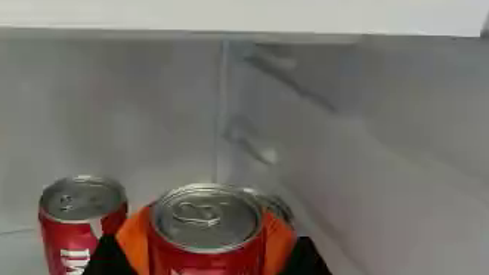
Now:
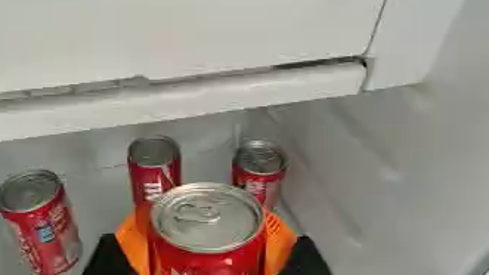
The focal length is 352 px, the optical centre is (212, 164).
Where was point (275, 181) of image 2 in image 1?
hidden
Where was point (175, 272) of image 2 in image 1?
moved
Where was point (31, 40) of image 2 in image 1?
out of view
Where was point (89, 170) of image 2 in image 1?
[7, 234]
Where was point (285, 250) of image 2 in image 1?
on the gripper
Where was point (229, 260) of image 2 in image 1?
moved
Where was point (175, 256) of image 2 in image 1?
moved
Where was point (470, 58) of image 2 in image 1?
out of view
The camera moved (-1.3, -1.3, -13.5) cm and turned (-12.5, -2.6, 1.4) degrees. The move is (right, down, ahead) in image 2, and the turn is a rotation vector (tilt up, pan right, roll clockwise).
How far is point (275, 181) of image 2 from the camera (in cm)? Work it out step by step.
Same point in image 1: hidden, so can't triangulate
Depth by eye ≈ 36.2 cm
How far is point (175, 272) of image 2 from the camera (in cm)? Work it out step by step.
Same point in image 1: it moved, so can't triangulate
Depth by eye ≈ 14.8 cm
